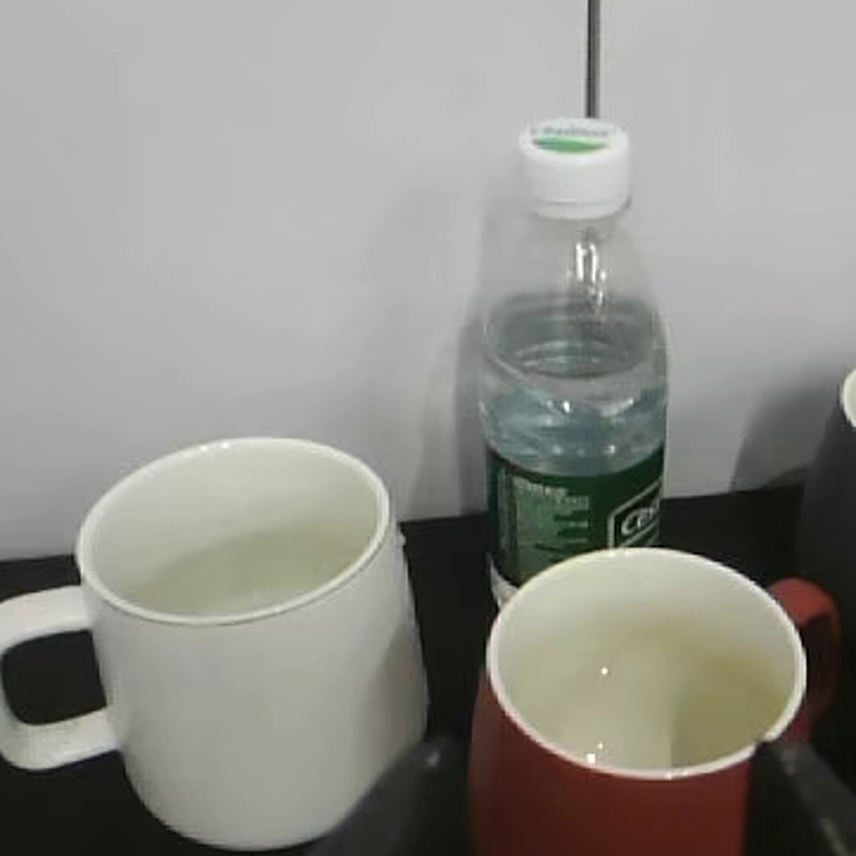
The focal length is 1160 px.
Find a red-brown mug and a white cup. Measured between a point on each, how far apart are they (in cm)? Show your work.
Red-brown mug: at (641, 665), depth ≈ 31.5 cm
White cup: at (235, 684), depth ≈ 29.2 cm
Offset across the image ≈ 10.2 cm
Depth offset = 31.5 − 29.2 = 2.3 cm
Total distance = √(offset across the image² + depth offset²) = √(10.2² + 2.3²) = 10.5 cm
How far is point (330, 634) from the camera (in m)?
0.30
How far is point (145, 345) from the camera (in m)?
0.39
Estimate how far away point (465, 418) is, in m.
0.42
